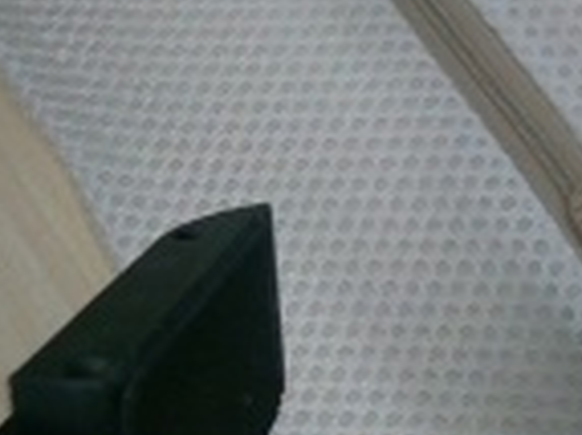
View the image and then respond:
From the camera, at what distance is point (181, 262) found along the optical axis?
8.9 centimetres

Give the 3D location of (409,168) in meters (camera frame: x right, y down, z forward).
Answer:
(0.023, -0.009, 0.170)

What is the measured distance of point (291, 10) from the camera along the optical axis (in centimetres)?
18.5

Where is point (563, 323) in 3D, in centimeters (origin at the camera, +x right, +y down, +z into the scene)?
(4.9, 1.9, 15.5)

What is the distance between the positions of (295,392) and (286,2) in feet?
0.257

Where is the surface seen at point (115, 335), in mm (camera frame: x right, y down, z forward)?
(-13, 9, 76)

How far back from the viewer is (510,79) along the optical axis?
0.551 feet

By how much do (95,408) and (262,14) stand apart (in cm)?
13.0

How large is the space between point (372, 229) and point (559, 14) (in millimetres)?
56

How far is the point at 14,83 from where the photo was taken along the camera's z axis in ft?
0.662

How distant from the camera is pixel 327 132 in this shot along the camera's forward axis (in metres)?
0.177

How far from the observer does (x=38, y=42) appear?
202mm

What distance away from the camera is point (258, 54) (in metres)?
0.185

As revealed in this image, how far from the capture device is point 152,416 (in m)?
0.074

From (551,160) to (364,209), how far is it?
3.7 centimetres

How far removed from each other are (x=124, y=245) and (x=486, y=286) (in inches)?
2.82

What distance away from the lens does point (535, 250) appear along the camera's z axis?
160 millimetres
